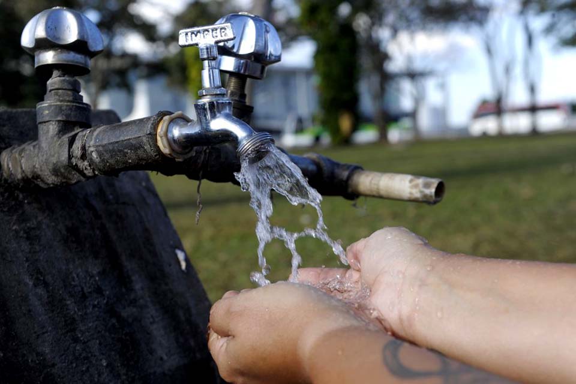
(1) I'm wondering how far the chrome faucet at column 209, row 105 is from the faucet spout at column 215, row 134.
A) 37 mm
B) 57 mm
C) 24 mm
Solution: C
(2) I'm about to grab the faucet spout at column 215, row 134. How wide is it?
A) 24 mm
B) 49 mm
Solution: A
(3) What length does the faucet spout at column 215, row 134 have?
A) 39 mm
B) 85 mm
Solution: B
